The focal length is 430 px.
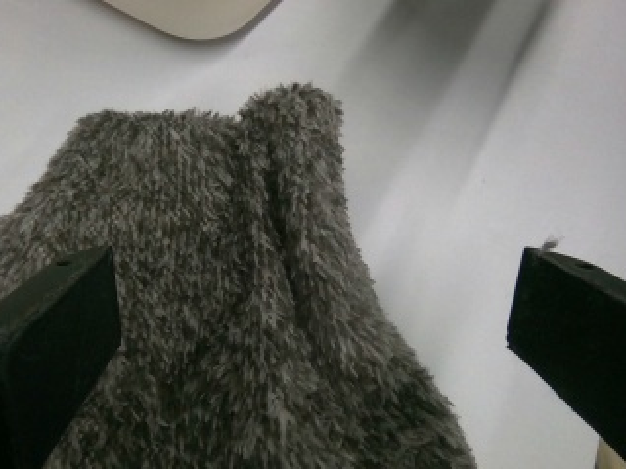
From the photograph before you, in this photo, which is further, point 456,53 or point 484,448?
point 456,53

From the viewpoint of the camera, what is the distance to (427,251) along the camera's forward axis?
0.174 meters

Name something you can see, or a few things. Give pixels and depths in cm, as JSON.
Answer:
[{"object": "grey fuzzy cloth", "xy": [233, 313], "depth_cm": 12.1}]

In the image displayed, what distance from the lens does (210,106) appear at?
186 millimetres

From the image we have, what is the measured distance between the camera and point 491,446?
14.9 cm

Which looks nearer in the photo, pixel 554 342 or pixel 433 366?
pixel 554 342

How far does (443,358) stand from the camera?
0.158 m

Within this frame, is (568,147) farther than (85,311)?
Yes

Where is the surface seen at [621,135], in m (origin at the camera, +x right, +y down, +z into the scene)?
(0.145, -0.047, 0.213)

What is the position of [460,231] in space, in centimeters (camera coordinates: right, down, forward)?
(6.0, -0.1, 18.0)

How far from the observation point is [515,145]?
0.202m

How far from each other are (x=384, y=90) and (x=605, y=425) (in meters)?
0.163

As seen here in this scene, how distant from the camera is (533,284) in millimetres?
90

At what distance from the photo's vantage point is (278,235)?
0.127 metres

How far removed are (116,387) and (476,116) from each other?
187 millimetres

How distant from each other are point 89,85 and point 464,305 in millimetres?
184

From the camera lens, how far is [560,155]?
203mm

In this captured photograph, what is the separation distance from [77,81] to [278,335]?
0.501 ft
